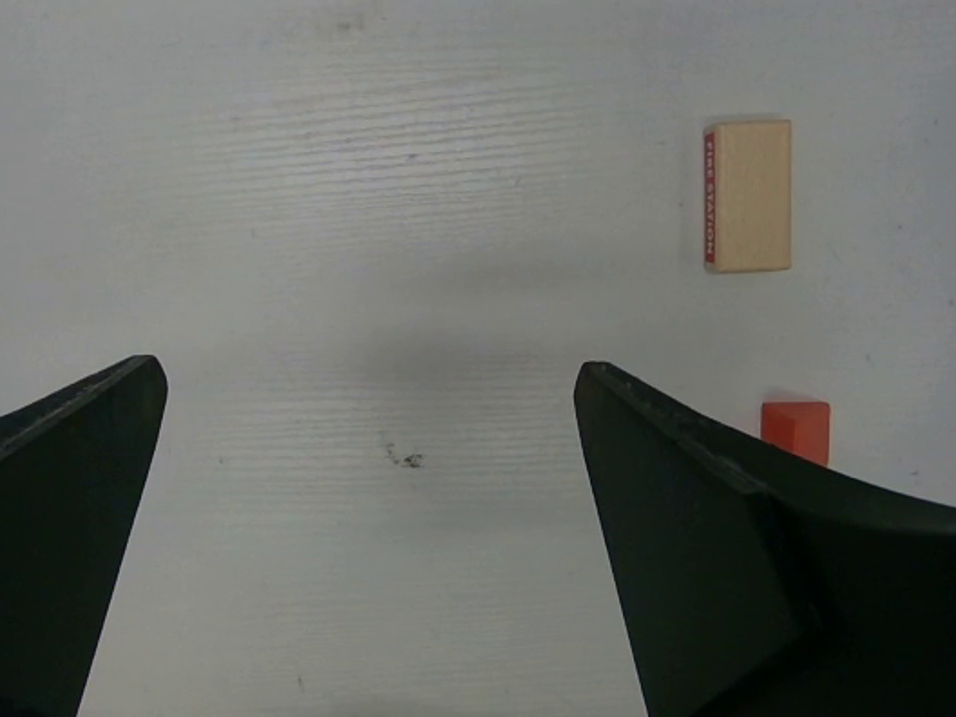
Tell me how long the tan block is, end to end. About 58 millimetres
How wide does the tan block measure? About 31 millimetres
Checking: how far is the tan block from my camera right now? About 274 millimetres
